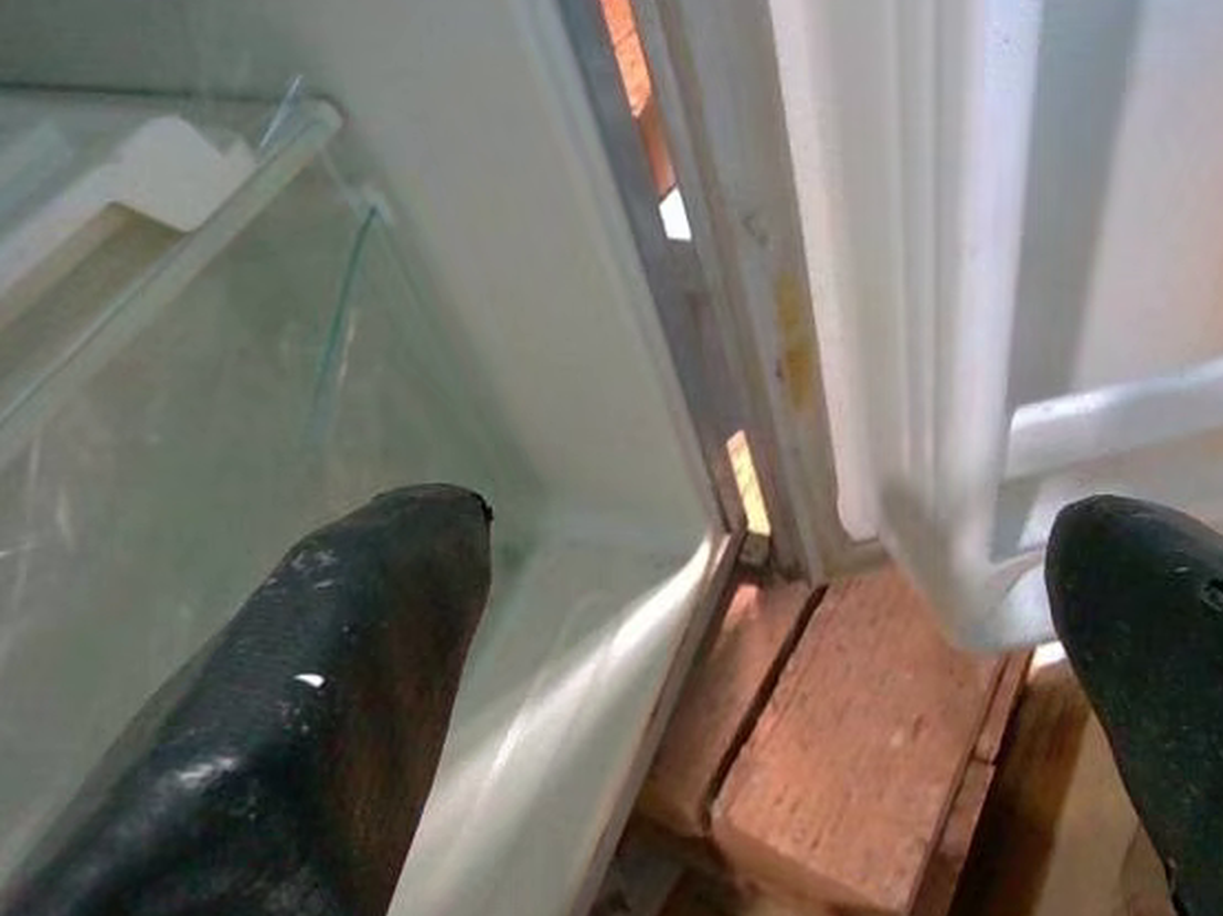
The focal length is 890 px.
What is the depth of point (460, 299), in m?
0.32
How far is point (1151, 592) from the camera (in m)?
0.08
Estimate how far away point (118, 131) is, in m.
0.21
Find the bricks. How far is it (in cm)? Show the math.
Location: (851, 753)
Edges: (772, 693), (958, 787)
Size in pixels = √((958 − 772)² + (787 − 693)²) = 208 px
Physical size ≈ 9.0 cm
Depth = focal length × physical size / size in pixels = 890 × 9.0 / 208 = 38.5 cm
